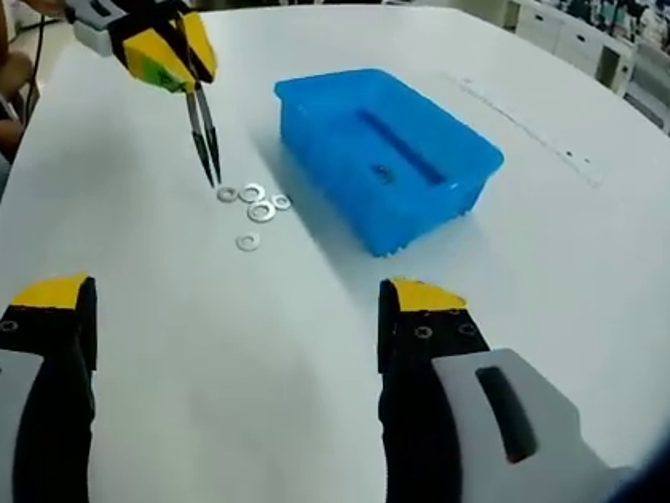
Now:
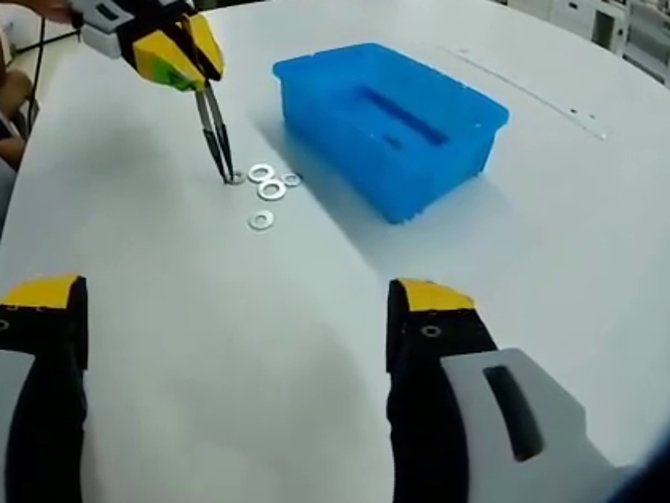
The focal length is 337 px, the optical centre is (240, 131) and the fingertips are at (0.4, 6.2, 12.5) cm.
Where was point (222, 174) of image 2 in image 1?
[213, 191]
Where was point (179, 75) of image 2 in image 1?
[169, 76]
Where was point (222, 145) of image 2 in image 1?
[211, 148]
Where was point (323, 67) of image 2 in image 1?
[325, 90]
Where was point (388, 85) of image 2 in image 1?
[388, 113]
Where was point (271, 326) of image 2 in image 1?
[251, 347]
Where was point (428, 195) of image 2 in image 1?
[414, 230]
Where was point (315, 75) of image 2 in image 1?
[316, 98]
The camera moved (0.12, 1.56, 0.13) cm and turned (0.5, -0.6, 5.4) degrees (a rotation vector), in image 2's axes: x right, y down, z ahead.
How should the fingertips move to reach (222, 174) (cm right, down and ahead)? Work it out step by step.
In image 1: (213, 191)
Lens distortion: small
Corrected for the turn = (213, 191) rotated by (-0.5, 0.6, -5.4) degrees = (222, 196)
Disparity in y = 196 - 174 = 22 px
Pixels from centre = 196 - 131 = 65 px
Depth = (focal length * move down - pixels from centre * move ahead) / disparity = (337 * 1.56 - 65 * 0.13) / 22 = (525.72 - 8.45) / 22 = 517.27 / 22 = 23.5 cm
Right of the camera = (x - centre x) * depth / focal length = (222 - 240) * 23.5 / 337 = -1.3 cm
Down from the camera = (y - centre y) * depth / focal length = (174 - 131) * 23.5 / 337 = 3.0 cm
From the fingertips = (right, down, depth) - fingertips = (-1.3, 3.0, 23.5) - (0.4, 6.2, 12.5) = (-1.7, -3.2, 11.0) cm
Is that point where the fingertips would close? no
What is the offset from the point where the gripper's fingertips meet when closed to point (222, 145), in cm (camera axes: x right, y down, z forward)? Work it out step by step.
In image 1: (211, 148)
Lens distortion: small
Corrected for the turn = (211, 148) rotated by (-0.5, 0.6, -5.4) degrees = (216, 153)
Disparity in y = 153 - 145 = 8 px, too small to triangulate
Depth ≈ 22.7 cm
Right of the camera = (x - centre x) * depth / focal length = (222 - 240) * 22.7 / 337 = -1.2 cm
Down from the camera = (y - centre y) * depth / focal length = (145 - 131) * 22.7 / 337 = 0.9 cm
From the fingertips = (right, down, depth) - fingertips = (-1.2, 0.9, 22.7) - (0.4, 6.2, 12.5) = (-1.6, -5.3, 10.2) cm
Is that point where the fingertips would close? no
